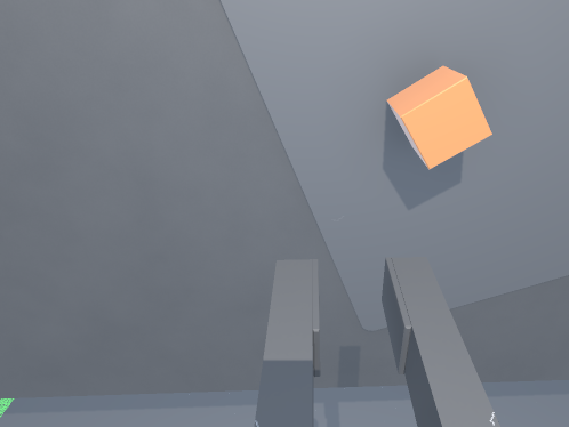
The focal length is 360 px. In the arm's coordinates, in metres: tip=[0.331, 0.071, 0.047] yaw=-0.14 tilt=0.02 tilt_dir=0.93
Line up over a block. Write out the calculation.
Block: pixel (440, 115)
Spot straight below the gripper: (331, 154)
Error right in the picture ≈ 0.045 m
Error up in the picture ≈ 0.030 m
Picture right, in the arm's axes = (cos(yaw), sin(yaw)) = (cos(-0.14), sin(-0.14)) = (0.990, -0.140)
Picture up, in the arm's axes = (-sin(yaw), cos(yaw)) = (0.140, 0.990)
Move = error right × picture right + error up × picture up = 0.045 × (0.990, -0.140) + 0.030 × (0.140, 0.990) = (0.049, 0.023) m
Target = tip + move = (0.331, 0.071) + (0.049, 0.023) = (0.380, 0.094) m
Distance to move = √(0.049² + 0.023²) = 0.054 m
Lined up already (within 0.02 m)? 0.054 ≥ 0.02, so no
